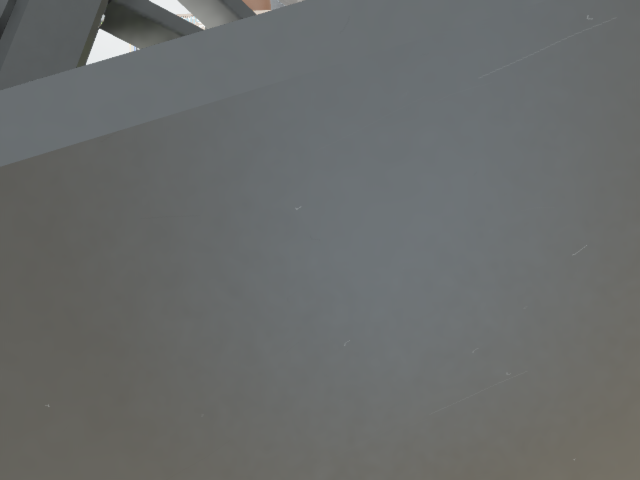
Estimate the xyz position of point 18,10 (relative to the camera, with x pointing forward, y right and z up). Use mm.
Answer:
(519, -94, 72)

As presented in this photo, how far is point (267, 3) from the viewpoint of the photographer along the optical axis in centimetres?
102.6

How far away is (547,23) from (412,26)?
0.115 feet

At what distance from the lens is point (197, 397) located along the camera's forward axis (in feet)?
1.612

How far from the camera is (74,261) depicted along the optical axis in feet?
1.331

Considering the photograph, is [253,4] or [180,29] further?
[253,4]

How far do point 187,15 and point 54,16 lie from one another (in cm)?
44.0

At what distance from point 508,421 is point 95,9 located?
20.8 cm

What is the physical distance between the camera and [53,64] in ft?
1.698

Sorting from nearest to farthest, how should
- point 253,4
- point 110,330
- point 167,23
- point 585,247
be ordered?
point 110,330
point 585,247
point 167,23
point 253,4

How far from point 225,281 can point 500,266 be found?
0.312ft

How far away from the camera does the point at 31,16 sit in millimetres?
520

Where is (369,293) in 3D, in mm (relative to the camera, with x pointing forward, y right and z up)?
(477, 14, -15)

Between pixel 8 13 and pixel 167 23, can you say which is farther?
pixel 167 23

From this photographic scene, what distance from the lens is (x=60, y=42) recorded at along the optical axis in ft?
1.714

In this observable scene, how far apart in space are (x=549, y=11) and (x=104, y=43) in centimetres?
68.5

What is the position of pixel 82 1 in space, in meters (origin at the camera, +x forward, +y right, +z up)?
(0.533, -0.076, 0.076)

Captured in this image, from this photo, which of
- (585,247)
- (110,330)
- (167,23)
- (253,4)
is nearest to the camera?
(110,330)

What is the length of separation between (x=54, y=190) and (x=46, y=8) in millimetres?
161

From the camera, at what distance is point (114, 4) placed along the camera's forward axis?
0.568 metres

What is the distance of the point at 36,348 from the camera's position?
1.422ft

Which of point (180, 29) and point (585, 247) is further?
point (180, 29)

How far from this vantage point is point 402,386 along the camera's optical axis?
0.540 m
